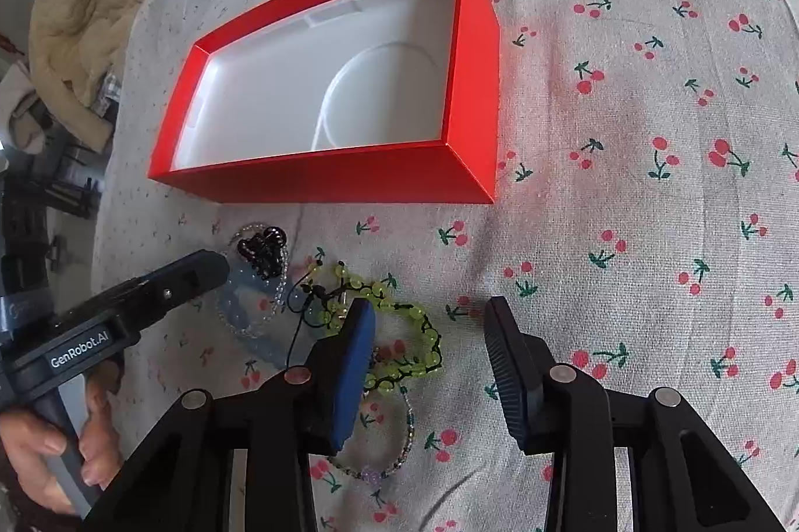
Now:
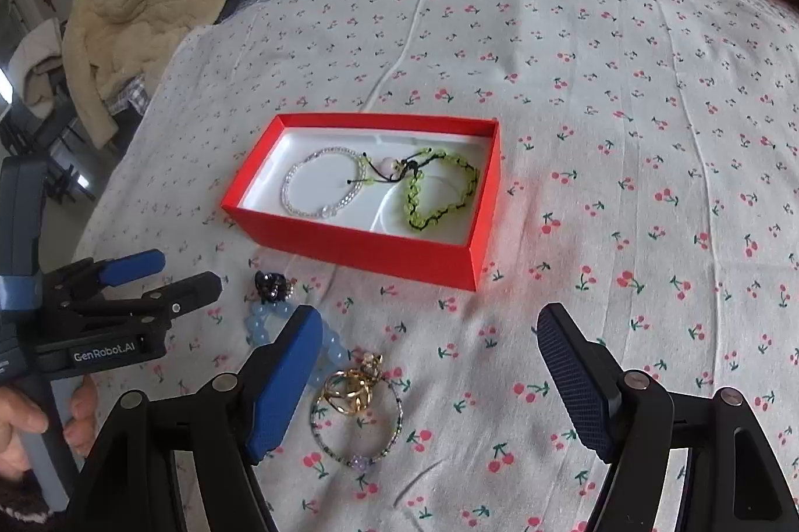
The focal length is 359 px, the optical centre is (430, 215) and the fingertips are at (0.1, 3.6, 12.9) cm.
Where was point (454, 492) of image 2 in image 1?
[498, 512]
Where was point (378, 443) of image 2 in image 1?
[389, 450]
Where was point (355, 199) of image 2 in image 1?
[294, 111]
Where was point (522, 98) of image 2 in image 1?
out of view
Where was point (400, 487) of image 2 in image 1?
[423, 509]
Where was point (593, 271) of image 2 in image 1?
[671, 144]
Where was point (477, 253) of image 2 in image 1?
[475, 143]
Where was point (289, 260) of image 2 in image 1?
[249, 213]
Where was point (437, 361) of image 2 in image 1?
[449, 325]
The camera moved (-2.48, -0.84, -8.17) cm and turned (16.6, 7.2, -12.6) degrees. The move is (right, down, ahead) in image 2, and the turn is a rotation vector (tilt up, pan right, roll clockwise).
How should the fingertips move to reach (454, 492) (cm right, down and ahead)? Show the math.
Same point in image 1: (498, 512)
Lens distortion: too large to triangulate
Estimated depth ≈ 14.4 cm
Right of the camera ≈ 1.3 cm
Down from the camera ≈ 14.2 cm
From the fingertips = (right, down, depth) - fingertips = (1.3, 14.2, 14.4) - (0.1, 3.6, 12.9) = (1.2, 10.6, 1.5) cm
Between the fingers? no
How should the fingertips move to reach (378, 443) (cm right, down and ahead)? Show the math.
Same point in image 1: (389, 450)
Lens distortion: large, but it has little effect on this depth
Corrected for the turn = (389, 450) rotated by (-16.6, -7.2, 12.6) degrees = (241, 626)
Disparity in y = 626 - 443 = 183 px
Pixels from centre = 626 - 215 = 411 px
Depth = (focal length × move down - pixels from centre × move ahead) / disparity = (359 × (-0.84) - 411 × (-8.17)) / 183 = (-301.56 - (-3357.87)) / 183 = 3056.31 / 183 = 16.7 cm
Right of the camera ≈ -2.9 cm
Down from the camera ≈ 12.5 cm
From the fingertips = (right, down, depth) - fingertips = (-2.9, 12.5, 16.7) - (0.1, 3.6, 12.9) = (-3.0, 8.9, 3.8) cm
Between the fingers? no
